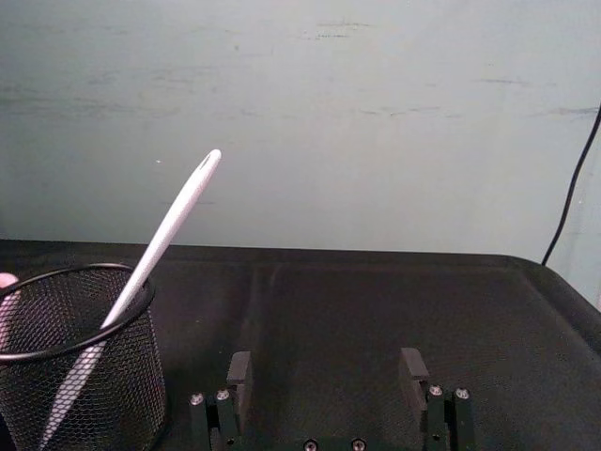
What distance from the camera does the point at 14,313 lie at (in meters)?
0.213

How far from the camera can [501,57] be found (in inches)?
25.47

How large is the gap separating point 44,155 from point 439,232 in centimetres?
85.1

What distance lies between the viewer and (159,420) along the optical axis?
0.776 feet

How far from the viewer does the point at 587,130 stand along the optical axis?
0.688 meters

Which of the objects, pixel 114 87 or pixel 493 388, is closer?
pixel 493 388

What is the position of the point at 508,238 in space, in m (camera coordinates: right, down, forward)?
(0.445, 0.026, 0.783)

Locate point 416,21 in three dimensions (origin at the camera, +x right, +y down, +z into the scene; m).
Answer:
(0.201, -0.354, 0.633)

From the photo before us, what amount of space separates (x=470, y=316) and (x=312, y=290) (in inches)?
6.29

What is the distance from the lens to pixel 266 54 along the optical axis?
67.0 cm

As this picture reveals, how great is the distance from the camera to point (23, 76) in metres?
0.713

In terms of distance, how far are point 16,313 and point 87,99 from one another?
0.642 metres

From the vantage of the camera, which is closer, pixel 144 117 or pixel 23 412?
pixel 23 412

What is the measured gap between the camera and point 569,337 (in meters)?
0.339

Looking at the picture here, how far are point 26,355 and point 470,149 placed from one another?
0.743 metres

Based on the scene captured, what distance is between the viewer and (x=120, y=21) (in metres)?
0.662

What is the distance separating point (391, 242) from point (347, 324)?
484 mm

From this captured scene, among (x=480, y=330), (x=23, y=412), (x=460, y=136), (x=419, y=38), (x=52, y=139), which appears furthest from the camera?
(x=52, y=139)

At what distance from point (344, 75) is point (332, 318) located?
0.488m

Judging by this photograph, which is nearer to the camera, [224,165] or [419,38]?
[419,38]

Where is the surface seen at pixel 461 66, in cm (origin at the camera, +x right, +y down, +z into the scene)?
(28.9, -28.6, 65.7)

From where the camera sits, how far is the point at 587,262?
0.801 meters

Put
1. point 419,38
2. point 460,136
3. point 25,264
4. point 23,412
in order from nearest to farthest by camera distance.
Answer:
point 23,412, point 25,264, point 419,38, point 460,136
